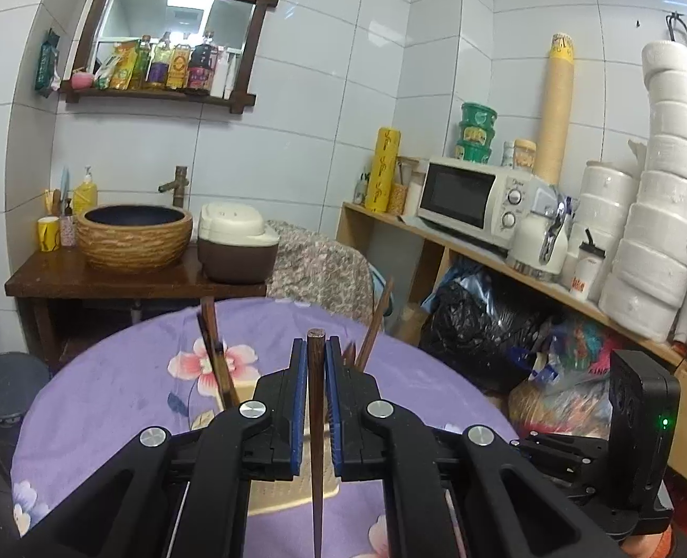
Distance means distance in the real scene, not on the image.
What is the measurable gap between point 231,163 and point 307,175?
33.5 cm

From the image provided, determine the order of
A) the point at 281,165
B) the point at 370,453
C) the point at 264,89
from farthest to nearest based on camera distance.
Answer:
1. the point at 281,165
2. the point at 264,89
3. the point at 370,453

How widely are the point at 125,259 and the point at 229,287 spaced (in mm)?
301

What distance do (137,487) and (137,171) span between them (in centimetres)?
124.6

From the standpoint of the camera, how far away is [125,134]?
890 millimetres

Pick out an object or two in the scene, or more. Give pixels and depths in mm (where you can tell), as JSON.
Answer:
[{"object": "lilac flowered tablecloth", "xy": [115, 411], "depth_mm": 342}, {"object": "slim dark-brown wooden chopstick", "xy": [316, 444]}]

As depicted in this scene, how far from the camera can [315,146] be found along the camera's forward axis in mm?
1305

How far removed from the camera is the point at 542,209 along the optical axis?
830 mm

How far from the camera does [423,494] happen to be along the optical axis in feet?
0.16

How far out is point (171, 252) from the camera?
81.5 cm

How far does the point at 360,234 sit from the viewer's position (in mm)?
1569

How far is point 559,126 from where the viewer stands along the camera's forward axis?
0.88m

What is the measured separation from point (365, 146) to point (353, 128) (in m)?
0.11

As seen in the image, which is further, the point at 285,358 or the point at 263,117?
the point at 263,117

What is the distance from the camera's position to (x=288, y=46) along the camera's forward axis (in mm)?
1062

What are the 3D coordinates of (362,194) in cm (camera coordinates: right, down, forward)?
(8.8, -37.9, 143.3)

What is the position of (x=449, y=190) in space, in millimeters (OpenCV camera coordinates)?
(381, -309, 1076)

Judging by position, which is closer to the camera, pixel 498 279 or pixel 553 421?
pixel 553 421
